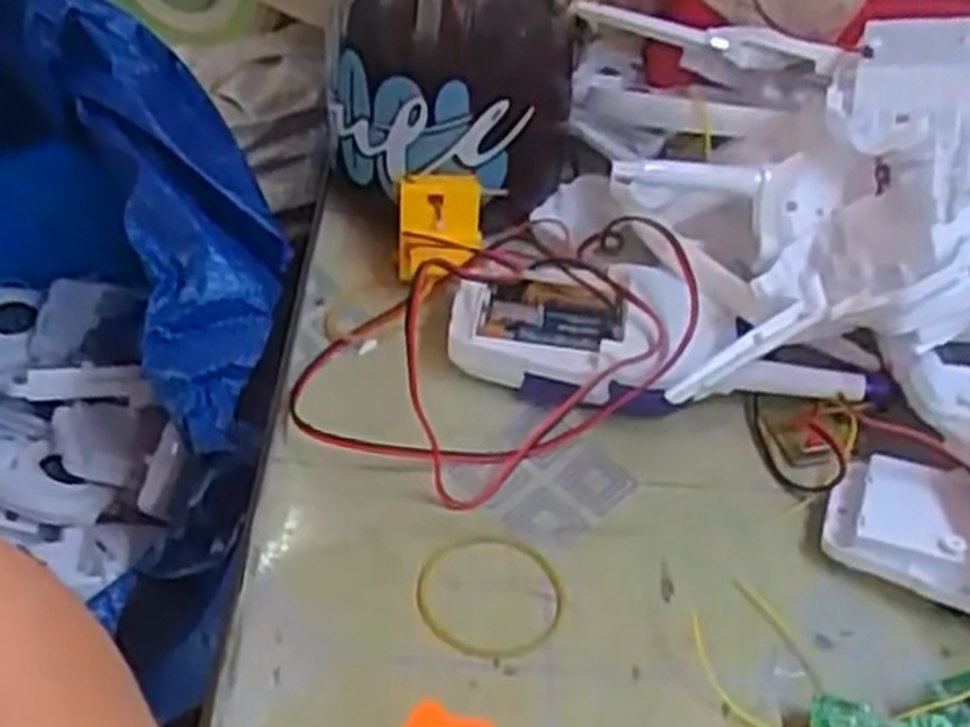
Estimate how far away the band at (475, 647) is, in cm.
37.0
